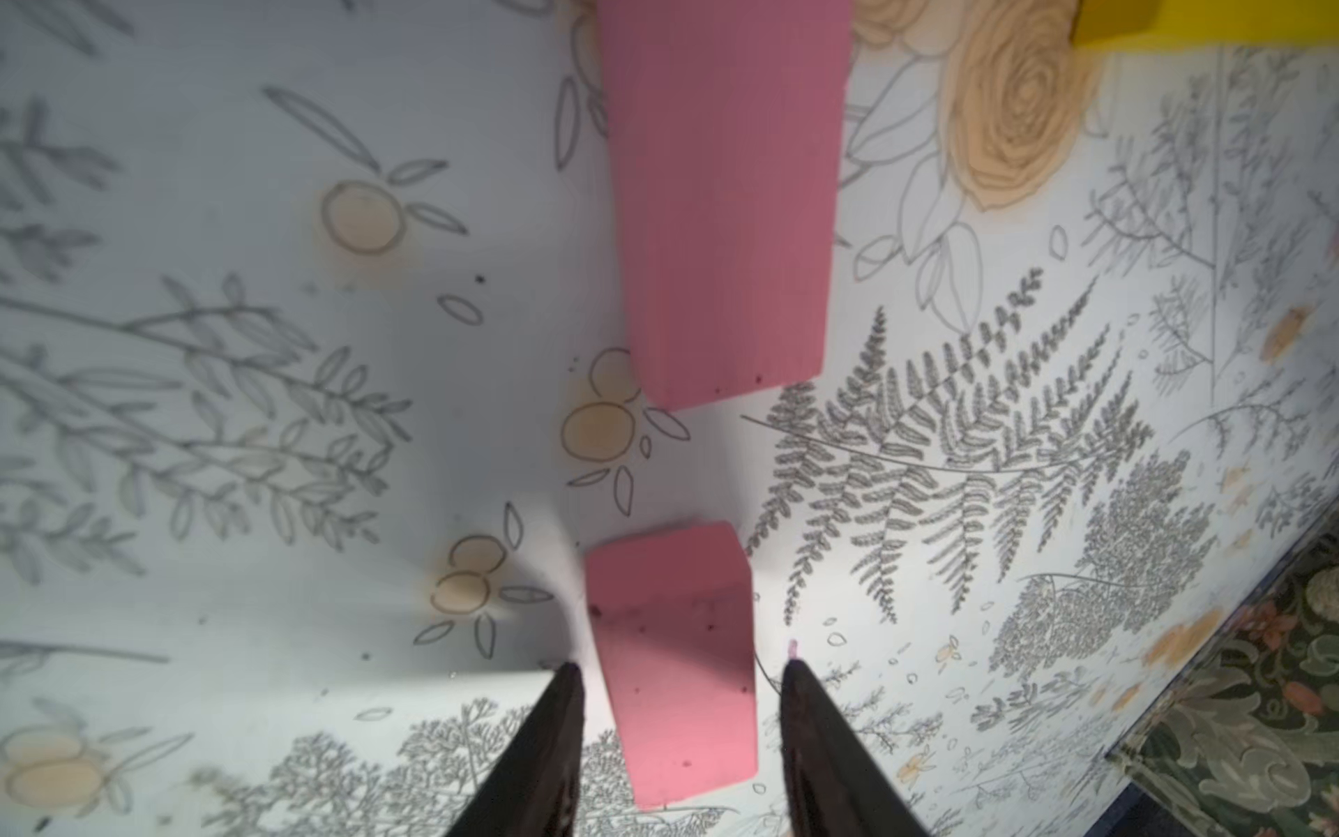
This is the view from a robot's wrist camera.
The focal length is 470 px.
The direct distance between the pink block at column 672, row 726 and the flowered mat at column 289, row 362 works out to 9 cm.
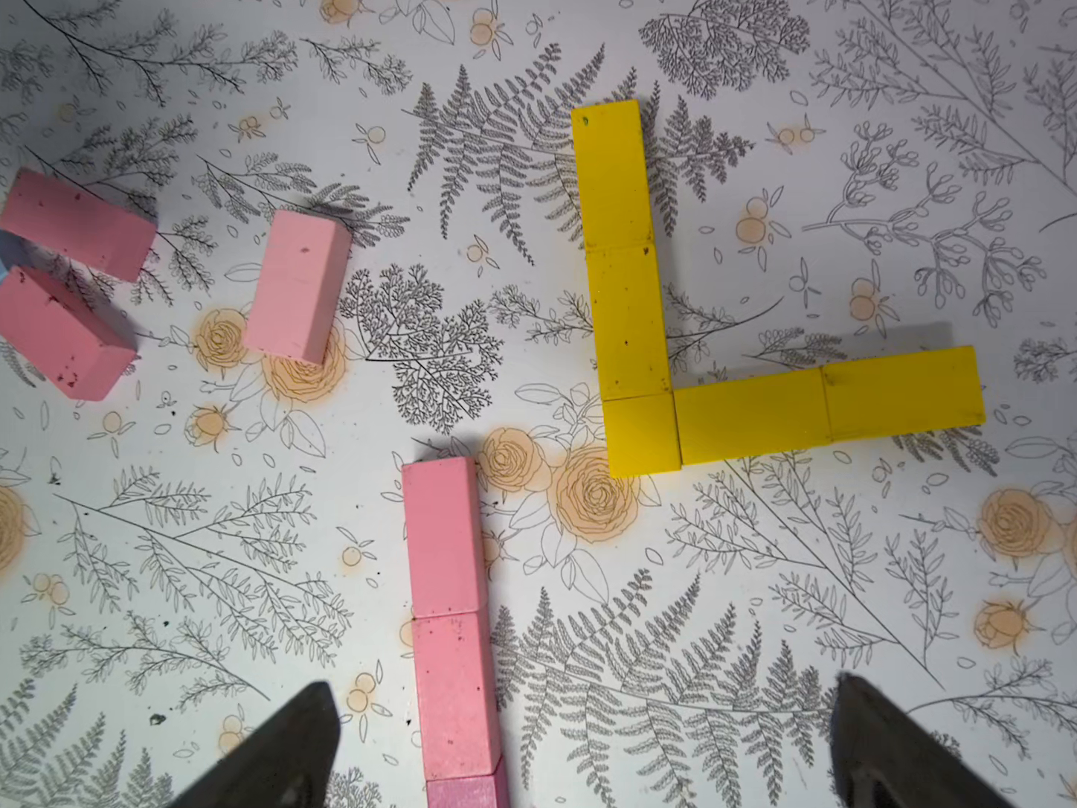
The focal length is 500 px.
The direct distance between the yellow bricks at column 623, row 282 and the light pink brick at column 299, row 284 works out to 15 cm.
